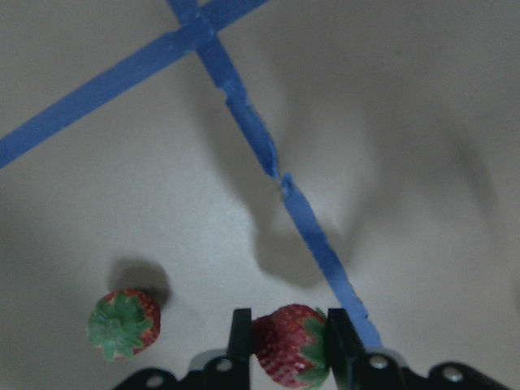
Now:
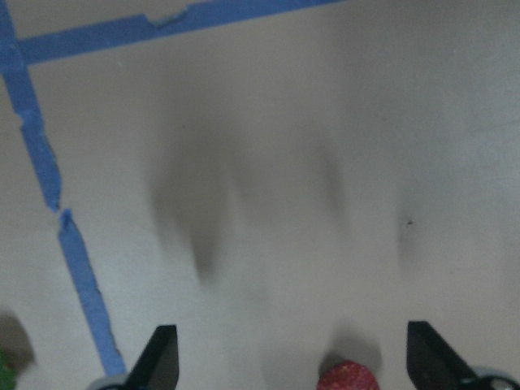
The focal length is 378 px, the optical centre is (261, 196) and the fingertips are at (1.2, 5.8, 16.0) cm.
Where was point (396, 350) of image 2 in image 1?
out of view
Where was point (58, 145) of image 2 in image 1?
[265, 111]
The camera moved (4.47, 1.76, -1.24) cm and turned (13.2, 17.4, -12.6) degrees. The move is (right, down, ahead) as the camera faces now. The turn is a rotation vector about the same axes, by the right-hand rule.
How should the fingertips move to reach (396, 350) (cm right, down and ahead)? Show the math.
Match in image 1: out of view, so can't triangulate
Depth ≈ 20.0 cm
Right of the camera = (x - centre x) · depth / focal length = (396 - 261) · 20.0 / 378 = 7.1 cm
Down from the camera = (y - centre y) · depth / focal length = (350 - 196) · 20.0 / 378 = 8.1 cm
Offset = (right, down, depth) - fingertips = (7.1, 8.1, 20.0) - (1.2, 5.8, 16.0) = (5.9, 2.3, 4.0) cm
Between the fingers? no
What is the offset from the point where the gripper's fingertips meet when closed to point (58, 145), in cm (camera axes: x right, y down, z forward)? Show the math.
Match in image 1: (265, 111)
Lens distortion: small
Without the rotation = (265, 111) rotated by (-13.2, -17.4, 12.6) degrees = (158, 188)
Parallax in x = 158 - 58 = 100 px
Pixels from centre = 158 - 261 = -103 px
Depth = (focal length · move right - pixels from centre · move ahead) / parallax = (378 · 4.47 - (-103) · (-1.24)) / 100 = (1689.66 - 127.72) / 100 = 1561.94 / 100 = 15.6 cm
Right of the camera = (x - centre x) · depth / focal length = (58 - 261) · 15.6 / 378 = -8.4 cm
Down from the camera = (y - centre y) · depth / focal length = (145 - 196) · 15.6 / 378 = -2.1 cm
Offset = (right, down, depth) - fingertips = (-8.4, -2.1, 15.6) - (1.2, 5.8, 16.0) = (-9.6, -7.9, -0.4) cm
Between the fingers? no
